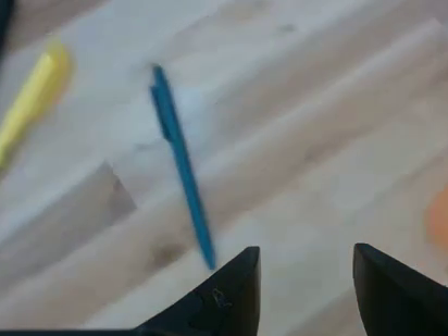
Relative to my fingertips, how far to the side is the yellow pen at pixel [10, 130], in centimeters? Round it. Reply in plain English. Taken left-right from the claw, the yellow pen at pixel [10, 130] is located 18 cm to the left.
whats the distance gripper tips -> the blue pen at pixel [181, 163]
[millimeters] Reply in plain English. The distance from the fingertips to the blue pen at pixel [181, 163] is 158 mm.
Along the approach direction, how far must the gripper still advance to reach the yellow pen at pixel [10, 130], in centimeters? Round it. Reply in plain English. In the gripper's forward direction, the gap from the tips to the yellow pen at pixel [10, 130] measures 13 cm.
